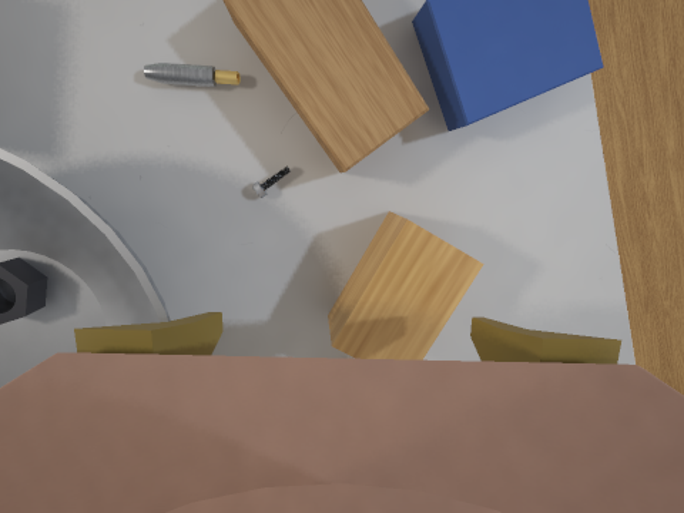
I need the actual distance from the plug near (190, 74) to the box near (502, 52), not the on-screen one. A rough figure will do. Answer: 13 cm.
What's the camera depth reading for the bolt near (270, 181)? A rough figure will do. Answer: 18 cm.
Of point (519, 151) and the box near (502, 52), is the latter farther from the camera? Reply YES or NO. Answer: NO.
